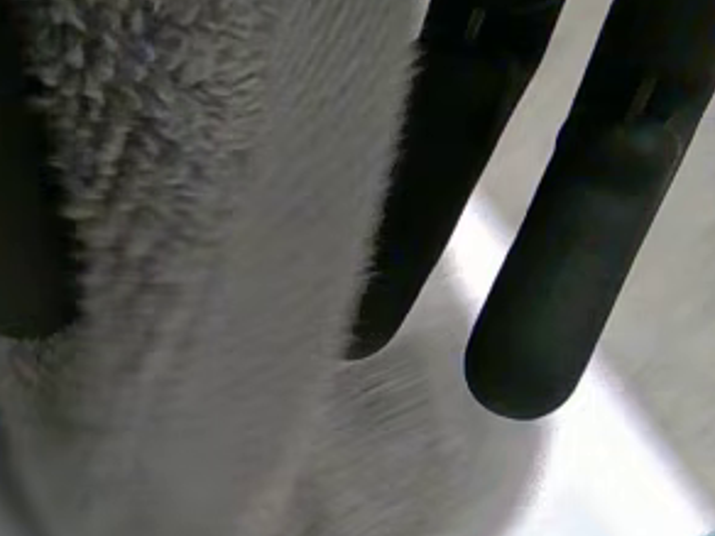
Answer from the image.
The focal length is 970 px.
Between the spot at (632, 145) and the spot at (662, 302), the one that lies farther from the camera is the spot at (662, 302).
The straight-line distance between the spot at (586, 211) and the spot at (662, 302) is 486 mm.
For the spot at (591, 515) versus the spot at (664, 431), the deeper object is the spot at (664, 431).
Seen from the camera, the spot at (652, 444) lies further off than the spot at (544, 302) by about 437 mm.
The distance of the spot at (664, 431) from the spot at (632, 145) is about 503 mm.
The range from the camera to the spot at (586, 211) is 121 mm.
